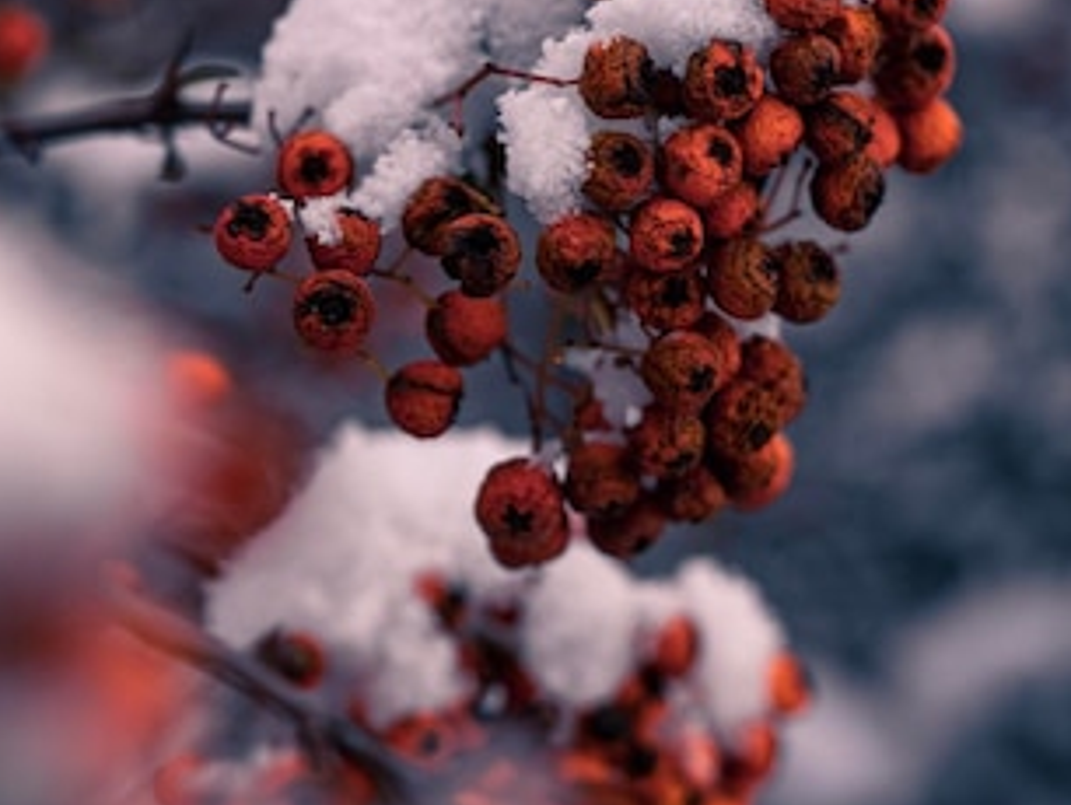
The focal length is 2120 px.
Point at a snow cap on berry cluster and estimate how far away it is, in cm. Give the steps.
Pixel: (439, 537)
Edges: (250, 544), (782, 649)
Size in the image = √((782 - 250)² + (649 - 544)²) = 542 px
Physical size ≈ 5.4 cm
Depth = focal length × physical size / size in the image = 2120 × 5.4 / 542 = 21.1 cm
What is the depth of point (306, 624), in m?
0.207
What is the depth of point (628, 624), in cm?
20.6
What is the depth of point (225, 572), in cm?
21.4
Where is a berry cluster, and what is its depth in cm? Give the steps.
Pixel: (645, 250)
Edges: (393, 418), (946, 33)
Size in the image = √((946 - 393)² + (418 - 33)²) = 674 px
Physical size ≈ 5.1 cm
Depth = focal length × physical size / size in the image = 2120 × 5.1 / 674 = 16.0 cm
